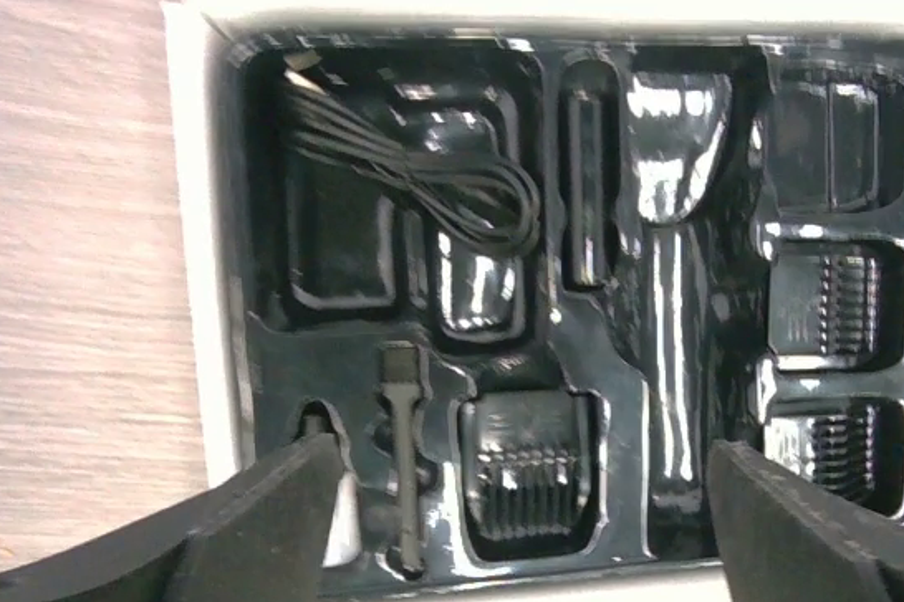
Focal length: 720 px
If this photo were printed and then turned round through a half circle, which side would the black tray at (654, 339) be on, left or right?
left

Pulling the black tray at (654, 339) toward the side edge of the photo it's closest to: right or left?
right

